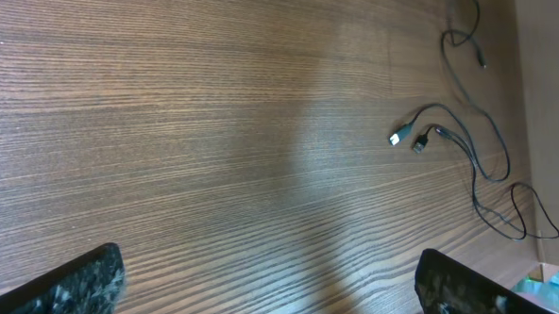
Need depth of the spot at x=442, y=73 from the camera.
522 millimeters
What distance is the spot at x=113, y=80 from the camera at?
248 millimeters
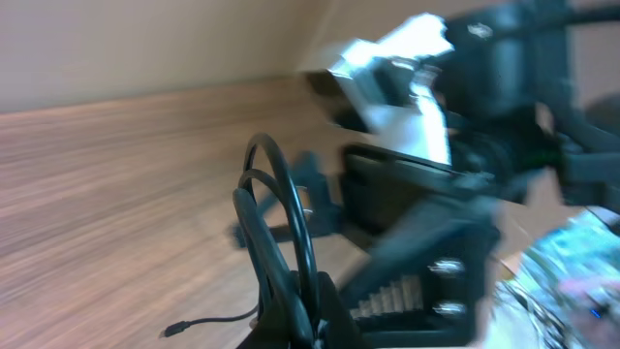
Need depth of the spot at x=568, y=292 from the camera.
2112 millimeters
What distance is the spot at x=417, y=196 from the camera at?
145 millimeters
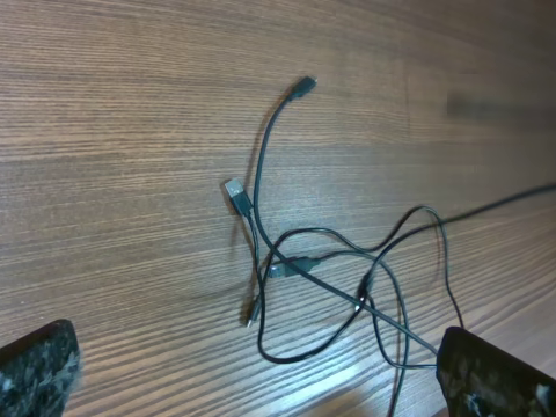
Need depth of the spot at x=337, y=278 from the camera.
376 millimeters
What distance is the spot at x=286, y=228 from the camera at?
344 millimeters
